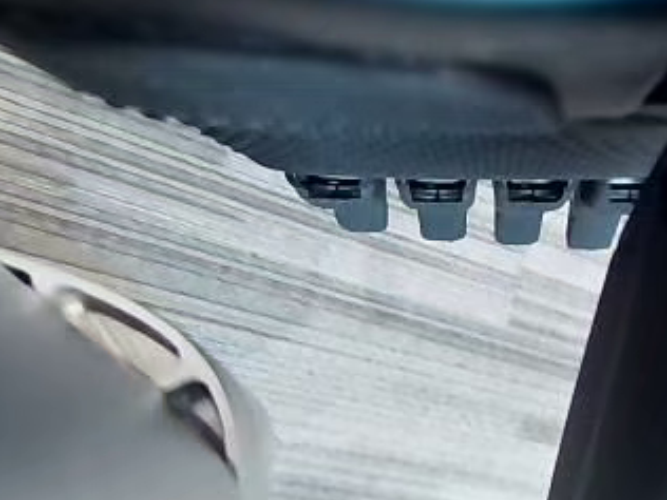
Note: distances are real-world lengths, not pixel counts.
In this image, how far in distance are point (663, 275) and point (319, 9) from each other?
0.114 ft

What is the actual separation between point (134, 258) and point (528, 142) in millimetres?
510

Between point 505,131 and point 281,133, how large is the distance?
0.023 metres

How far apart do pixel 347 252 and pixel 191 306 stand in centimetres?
13.4

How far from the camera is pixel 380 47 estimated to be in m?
0.054

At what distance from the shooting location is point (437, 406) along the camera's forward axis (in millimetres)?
578

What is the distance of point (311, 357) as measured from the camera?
564 millimetres

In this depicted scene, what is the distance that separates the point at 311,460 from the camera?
556 millimetres

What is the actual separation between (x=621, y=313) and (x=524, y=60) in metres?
0.024

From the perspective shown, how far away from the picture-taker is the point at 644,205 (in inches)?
2.07

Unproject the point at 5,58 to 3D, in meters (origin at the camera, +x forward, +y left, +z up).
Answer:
(0.552, 0.231, 0.138)

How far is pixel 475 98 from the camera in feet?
0.185

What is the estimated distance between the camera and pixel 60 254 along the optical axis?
0.538 metres

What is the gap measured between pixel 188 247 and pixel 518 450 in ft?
1.153

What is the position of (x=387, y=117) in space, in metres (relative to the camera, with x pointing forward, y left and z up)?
(0.062, -0.005, 0.013)

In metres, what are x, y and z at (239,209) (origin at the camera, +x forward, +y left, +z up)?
(0.564, 0.074, 0.032)

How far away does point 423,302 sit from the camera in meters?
0.584

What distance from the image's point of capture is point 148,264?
0.547 metres
